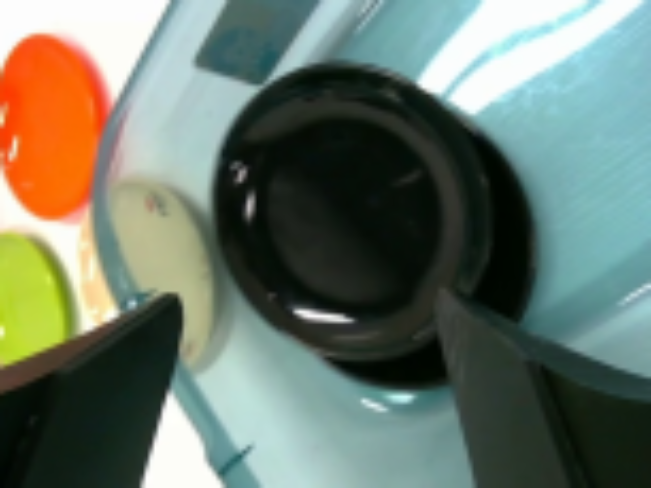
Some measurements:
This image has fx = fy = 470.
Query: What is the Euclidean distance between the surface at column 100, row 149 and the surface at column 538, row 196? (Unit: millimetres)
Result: Roughly 218 mm.
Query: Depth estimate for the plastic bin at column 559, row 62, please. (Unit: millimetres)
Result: The camera is 202 mm from the plastic bin at column 559, row 62.
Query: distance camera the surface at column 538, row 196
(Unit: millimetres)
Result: It's about 212 mm away.
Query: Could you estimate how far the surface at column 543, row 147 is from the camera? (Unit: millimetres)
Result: It's about 209 mm away.
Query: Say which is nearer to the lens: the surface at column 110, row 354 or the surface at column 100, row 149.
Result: The surface at column 110, row 354 is nearer the lens.
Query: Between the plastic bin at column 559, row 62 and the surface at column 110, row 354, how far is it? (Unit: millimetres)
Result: They're about 208 mm apart.
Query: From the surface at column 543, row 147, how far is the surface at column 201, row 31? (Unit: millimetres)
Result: 163 mm
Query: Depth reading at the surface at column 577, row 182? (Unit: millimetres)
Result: The depth is 204 mm.
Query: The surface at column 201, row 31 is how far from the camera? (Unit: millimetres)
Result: Close to 208 mm.
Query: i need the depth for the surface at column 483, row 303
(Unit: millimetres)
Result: Close to 212 mm.
